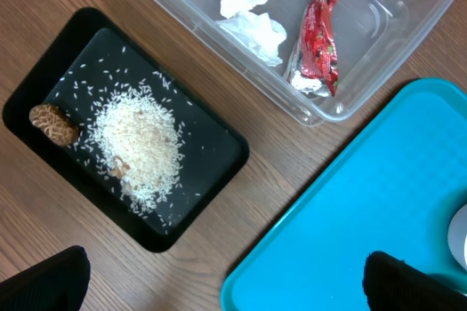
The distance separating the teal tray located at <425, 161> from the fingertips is 38 centimeters.
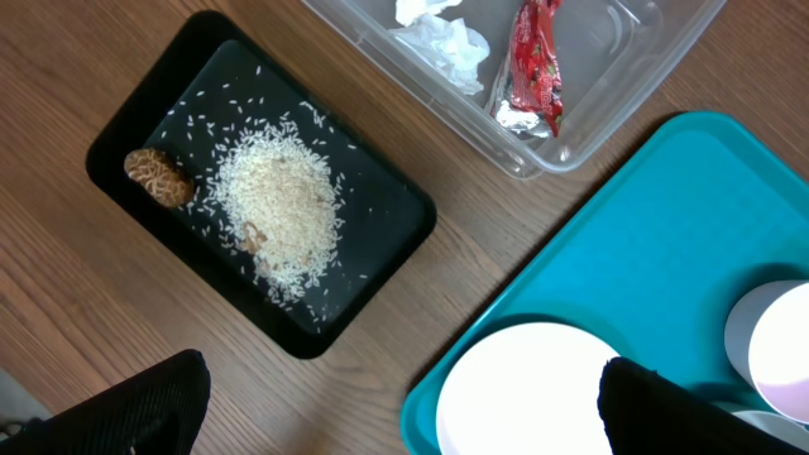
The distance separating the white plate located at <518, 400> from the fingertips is 34 centimeters.
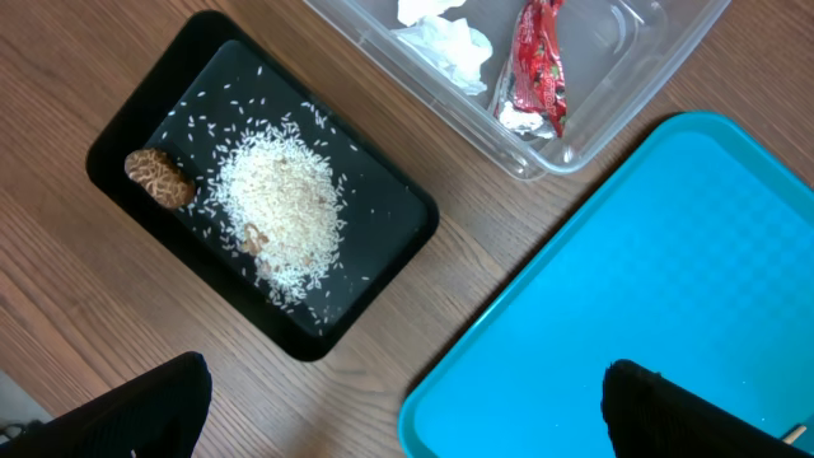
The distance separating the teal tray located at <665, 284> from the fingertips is 37 centimeters.
